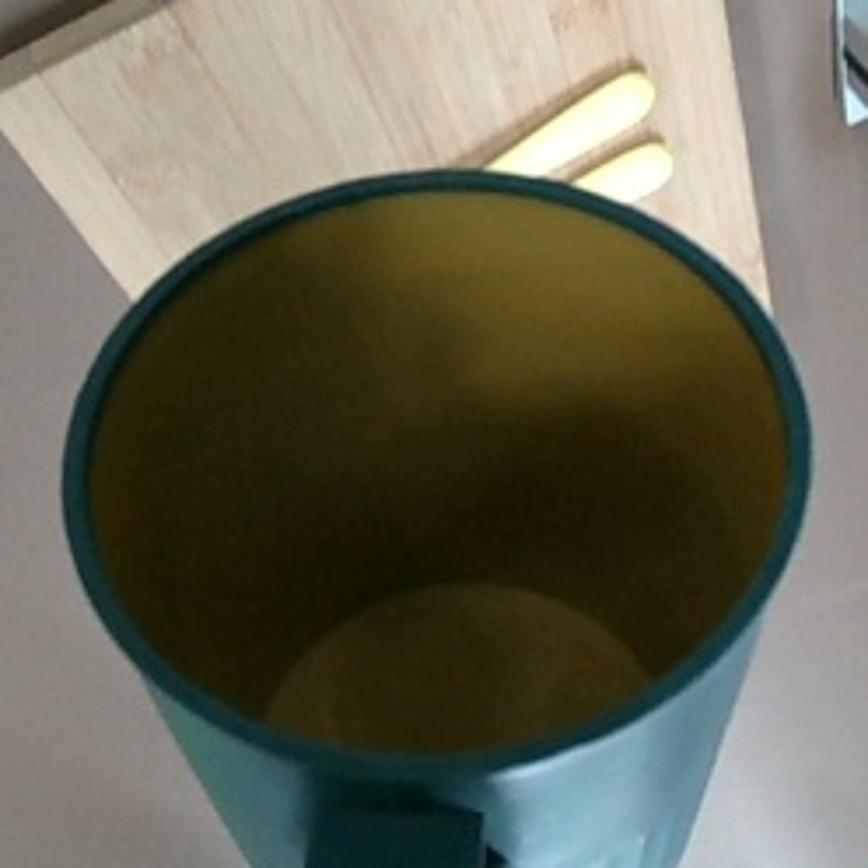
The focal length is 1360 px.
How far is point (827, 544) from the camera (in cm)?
86.9
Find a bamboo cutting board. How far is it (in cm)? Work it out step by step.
Position in the image: (400, 33)
Opposite edges: (0, 124), (723, 12)
Apparent span = √((723 − 0)² + (124 − 12)²) = 732 px
Physical span ≈ 25.3 cm
Depth = focal length × physical span / apparent span = 1360 × 25.3 / 732 = 47.0 cm
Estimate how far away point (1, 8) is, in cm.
41.0
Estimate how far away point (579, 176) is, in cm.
52.4
